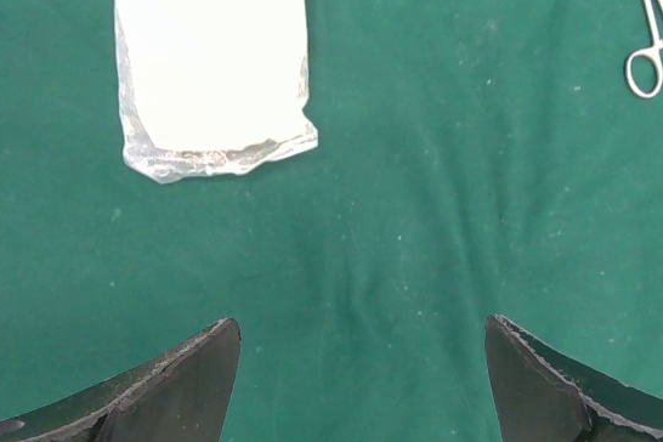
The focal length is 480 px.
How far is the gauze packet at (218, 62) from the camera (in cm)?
22.1
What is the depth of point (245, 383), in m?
0.239
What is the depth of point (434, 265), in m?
0.258
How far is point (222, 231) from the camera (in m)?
0.236
